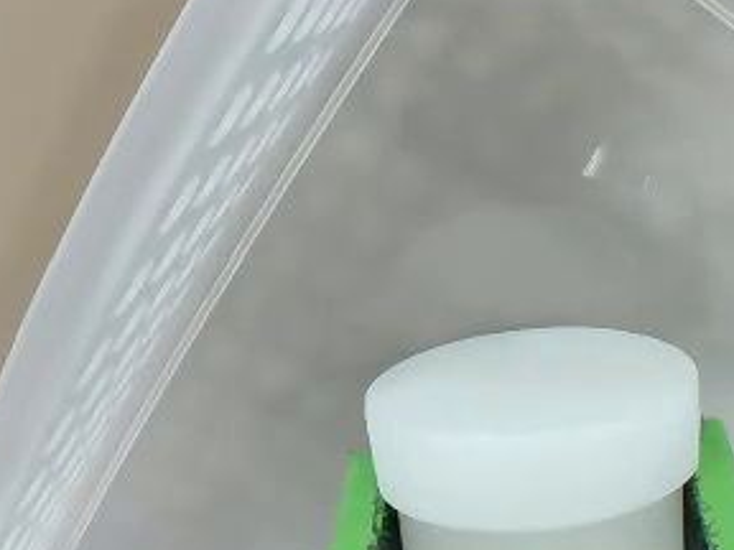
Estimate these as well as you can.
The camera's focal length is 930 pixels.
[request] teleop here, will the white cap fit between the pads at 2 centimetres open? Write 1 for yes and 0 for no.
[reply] 0
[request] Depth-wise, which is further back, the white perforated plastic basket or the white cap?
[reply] the white perforated plastic basket
